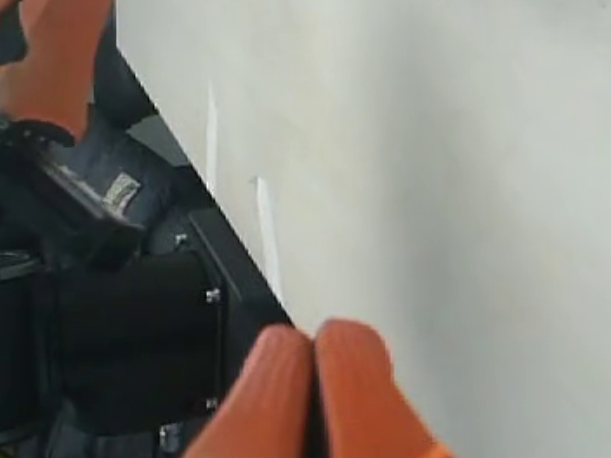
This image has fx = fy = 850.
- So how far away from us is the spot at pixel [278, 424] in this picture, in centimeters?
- 9.0 cm
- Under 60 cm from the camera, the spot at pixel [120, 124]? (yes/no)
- no
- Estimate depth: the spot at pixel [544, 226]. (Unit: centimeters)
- 22.7 cm
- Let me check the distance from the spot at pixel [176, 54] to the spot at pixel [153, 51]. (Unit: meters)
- 0.080 m
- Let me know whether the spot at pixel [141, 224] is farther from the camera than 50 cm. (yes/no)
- yes
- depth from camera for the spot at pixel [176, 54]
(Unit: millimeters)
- 620 mm
